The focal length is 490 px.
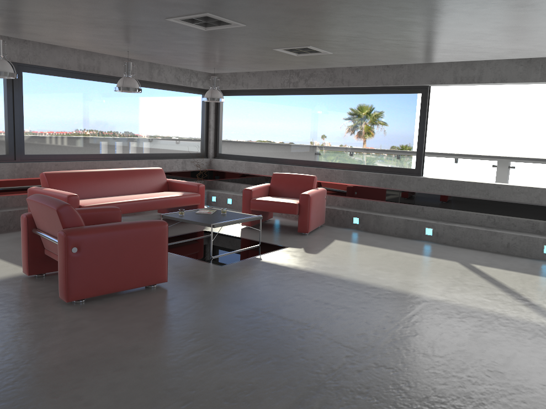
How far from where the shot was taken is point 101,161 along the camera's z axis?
859cm

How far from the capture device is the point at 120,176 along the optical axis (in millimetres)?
7976

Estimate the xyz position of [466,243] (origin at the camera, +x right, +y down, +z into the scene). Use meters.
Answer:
(2.92, 0.59, 7.41)

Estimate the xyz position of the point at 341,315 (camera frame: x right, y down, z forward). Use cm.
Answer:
(61, 99, 436)

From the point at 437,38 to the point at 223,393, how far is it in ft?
13.6

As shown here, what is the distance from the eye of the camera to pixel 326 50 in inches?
243

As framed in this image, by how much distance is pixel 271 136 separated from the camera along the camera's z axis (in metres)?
10.0

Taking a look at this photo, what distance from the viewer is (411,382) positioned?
3.22 metres

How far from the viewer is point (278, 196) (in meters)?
8.59

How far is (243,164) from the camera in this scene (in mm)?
10305

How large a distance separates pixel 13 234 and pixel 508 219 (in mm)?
7237

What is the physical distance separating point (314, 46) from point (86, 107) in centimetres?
446

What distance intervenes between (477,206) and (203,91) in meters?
6.04

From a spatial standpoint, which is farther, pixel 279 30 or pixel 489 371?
pixel 279 30

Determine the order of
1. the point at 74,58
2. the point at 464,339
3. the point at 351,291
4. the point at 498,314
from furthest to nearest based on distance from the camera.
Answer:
the point at 74,58 → the point at 351,291 → the point at 498,314 → the point at 464,339

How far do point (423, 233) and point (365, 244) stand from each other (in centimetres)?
114

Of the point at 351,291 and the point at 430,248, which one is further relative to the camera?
the point at 430,248

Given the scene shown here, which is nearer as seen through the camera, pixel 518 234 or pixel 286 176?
pixel 518 234

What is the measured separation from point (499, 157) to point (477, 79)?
99.7 inches

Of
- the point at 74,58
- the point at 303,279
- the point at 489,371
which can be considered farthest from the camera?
the point at 74,58

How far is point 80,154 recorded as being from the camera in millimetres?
8359

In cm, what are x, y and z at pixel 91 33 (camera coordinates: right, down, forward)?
(-212, -200, 569)

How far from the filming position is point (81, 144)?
840 cm
